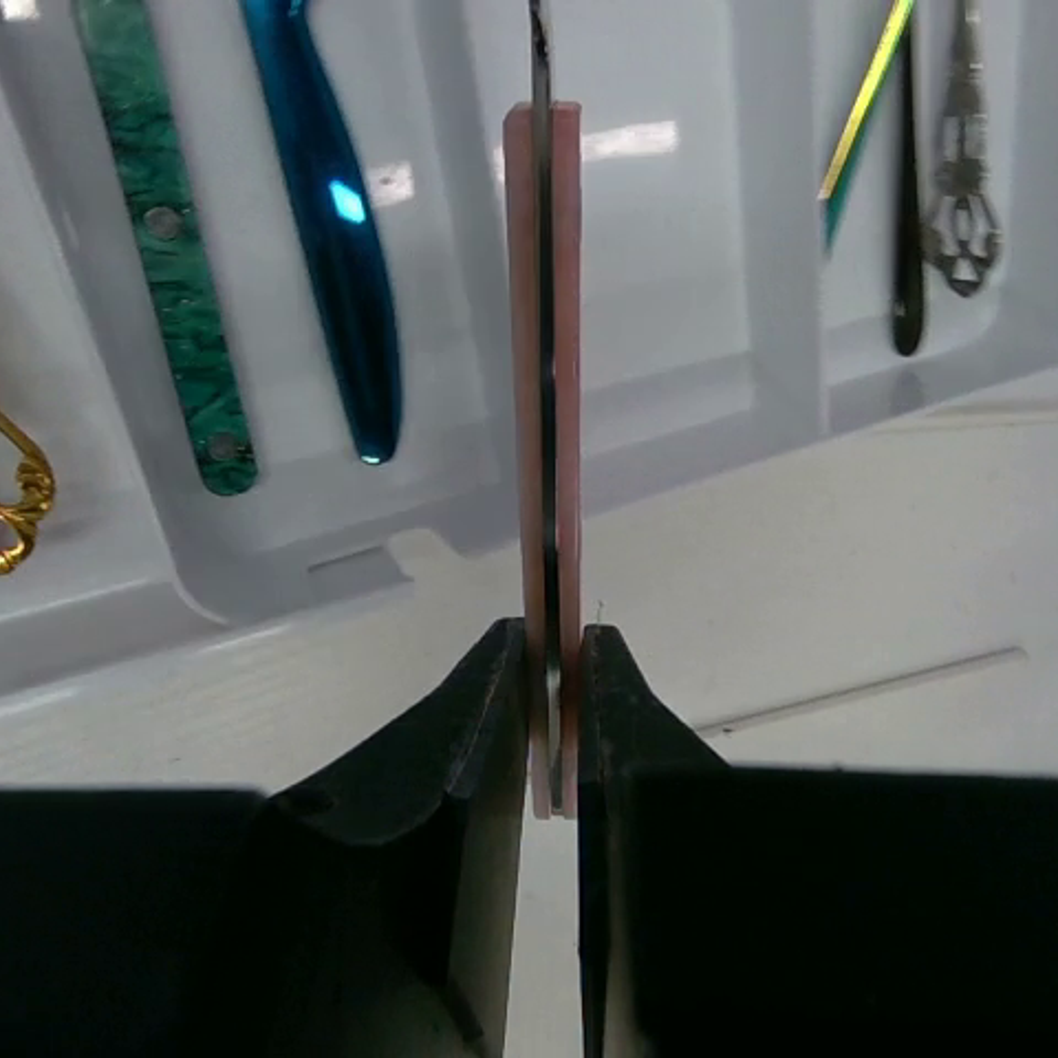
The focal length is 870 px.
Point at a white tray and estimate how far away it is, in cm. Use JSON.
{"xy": [327, 585], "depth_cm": 18.8}
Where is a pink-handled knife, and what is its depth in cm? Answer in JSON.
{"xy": [547, 331], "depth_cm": 10.2}
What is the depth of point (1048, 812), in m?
0.033
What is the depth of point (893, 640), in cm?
31.9
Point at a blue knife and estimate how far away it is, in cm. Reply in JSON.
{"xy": [338, 221], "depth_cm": 18.2}
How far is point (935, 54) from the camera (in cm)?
23.4
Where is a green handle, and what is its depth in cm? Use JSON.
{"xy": [173, 265], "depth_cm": 17.0}
